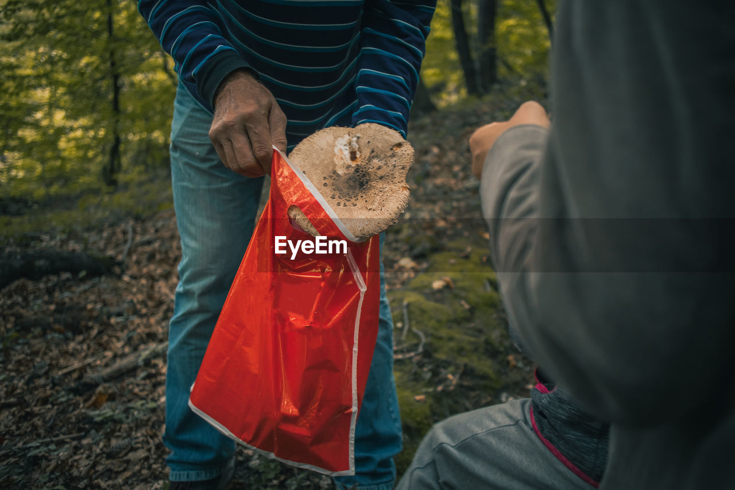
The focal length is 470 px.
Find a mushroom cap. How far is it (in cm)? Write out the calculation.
Pixel: (356, 176)
Opposite edges: (297, 145), (407, 202)
Apparent span = sqrt((407 - 297)^2 + (202 - 145)^2) = 124 px
Real span ≈ 18.8 cm
Depth = focal length * real span / apparent span = 470 * 18.8 / 124 = 71.3 cm
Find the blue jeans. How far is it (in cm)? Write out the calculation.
Pixel: (204, 297)
Opposite edges: (178, 91), (340, 485)
Apparent span = sqrt((340 - 178)^2 + (485 - 91)^2) = 426 px
Real span ≈ 76.4 cm
Depth = focal length * real span / apparent span = 470 * 76.4 / 426 = 84.3 cm
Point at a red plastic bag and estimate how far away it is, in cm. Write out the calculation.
Pixel: (294, 336)
Opposite edges: (281, 460), (304, 175)
Apparent span = sqrt((304 - 281)^2 + (460 - 175)^2) = 286 px
Real span ≈ 43.5 cm
Depth = focal length * real span / apparent span = 470 * 43.5 / 286 = 71.5 cm
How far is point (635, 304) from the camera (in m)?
0.31
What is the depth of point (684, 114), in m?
0.30
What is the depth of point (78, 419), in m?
1.10
